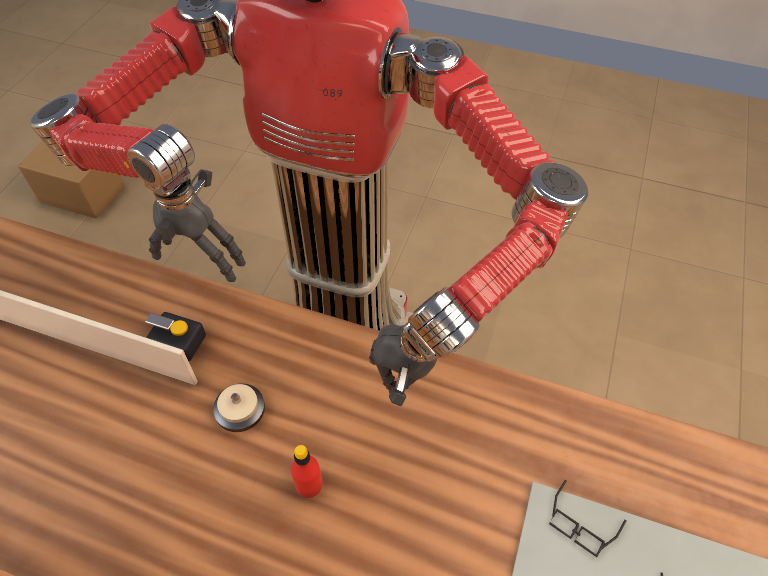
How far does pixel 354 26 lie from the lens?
1162mm

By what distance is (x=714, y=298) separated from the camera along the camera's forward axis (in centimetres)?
257.0

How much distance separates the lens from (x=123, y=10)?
3786mm

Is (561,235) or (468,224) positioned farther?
(468,224)

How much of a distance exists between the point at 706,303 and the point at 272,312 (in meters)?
1.861

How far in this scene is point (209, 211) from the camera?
1059 millimetres

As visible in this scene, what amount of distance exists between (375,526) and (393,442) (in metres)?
0.169

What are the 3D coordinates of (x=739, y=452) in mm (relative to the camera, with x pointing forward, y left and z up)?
(1296, -711, -329)

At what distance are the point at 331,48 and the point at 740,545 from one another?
1.182 m

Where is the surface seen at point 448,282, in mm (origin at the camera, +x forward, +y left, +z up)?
(2612, -260, 22)

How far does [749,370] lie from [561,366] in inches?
27.08

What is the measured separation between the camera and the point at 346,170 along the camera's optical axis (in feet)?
4.505

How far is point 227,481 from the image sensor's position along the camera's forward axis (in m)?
1.256

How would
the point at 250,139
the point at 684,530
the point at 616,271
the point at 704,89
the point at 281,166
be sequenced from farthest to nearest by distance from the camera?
the point at 704,89
the point at 250,139
the point at 616,271
the point at 281,166
the point at 684,530

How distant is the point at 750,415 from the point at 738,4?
219.5cm

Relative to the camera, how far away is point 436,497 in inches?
48.80

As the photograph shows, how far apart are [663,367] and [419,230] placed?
3.611ft

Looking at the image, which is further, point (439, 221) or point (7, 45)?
point (7, 45)

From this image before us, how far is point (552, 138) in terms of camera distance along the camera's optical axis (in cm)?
313.4

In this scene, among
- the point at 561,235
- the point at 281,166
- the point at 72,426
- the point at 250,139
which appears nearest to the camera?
the point at 561,235

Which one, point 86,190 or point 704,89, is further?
point 704,89

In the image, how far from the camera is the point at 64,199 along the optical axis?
276.8cm

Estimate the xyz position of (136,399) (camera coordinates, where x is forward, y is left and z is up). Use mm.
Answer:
(1360, 519, -234)
